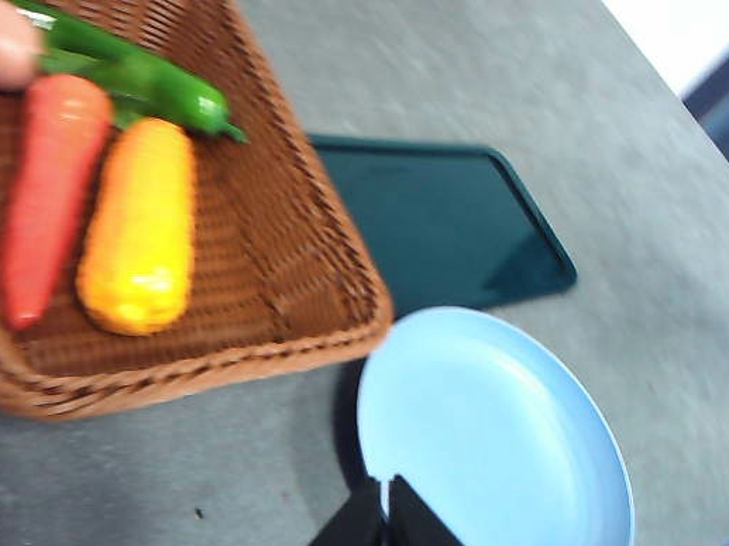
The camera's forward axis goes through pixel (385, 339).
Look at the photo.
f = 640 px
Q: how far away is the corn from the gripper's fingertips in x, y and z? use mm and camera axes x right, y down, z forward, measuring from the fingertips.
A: (-112, -61, 163)
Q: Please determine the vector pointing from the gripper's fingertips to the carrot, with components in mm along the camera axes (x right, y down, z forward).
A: (-158, -143, 195)
